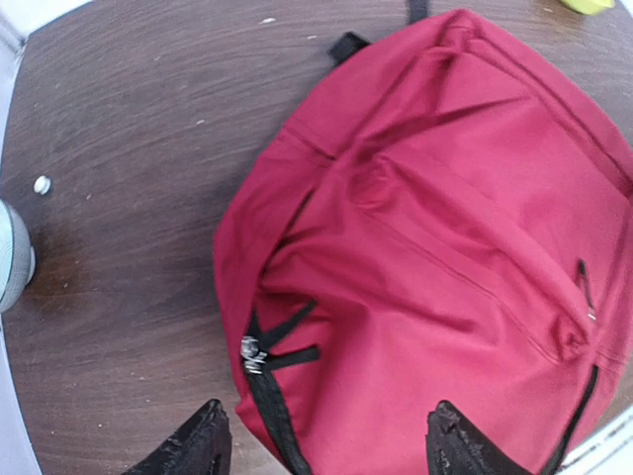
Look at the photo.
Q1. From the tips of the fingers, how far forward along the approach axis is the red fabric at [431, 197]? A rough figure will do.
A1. Close to 0.14 m.

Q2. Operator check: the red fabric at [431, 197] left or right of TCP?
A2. Going by the photo, right.

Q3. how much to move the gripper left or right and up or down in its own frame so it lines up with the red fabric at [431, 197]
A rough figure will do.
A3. You'd move 0.07 m to the right and 0.03 m up.

